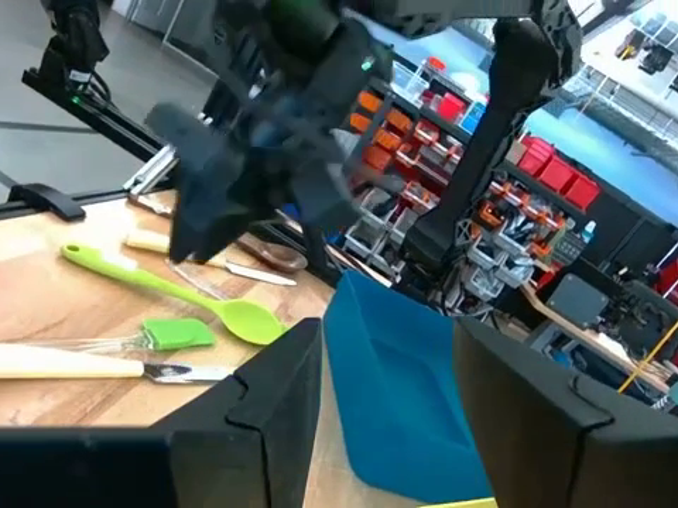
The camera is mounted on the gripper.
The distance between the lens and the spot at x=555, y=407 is 0.06 m.
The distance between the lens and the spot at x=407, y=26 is 0.30 m.
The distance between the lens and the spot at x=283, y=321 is 0.50 m.
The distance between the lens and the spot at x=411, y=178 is 2.36 m.
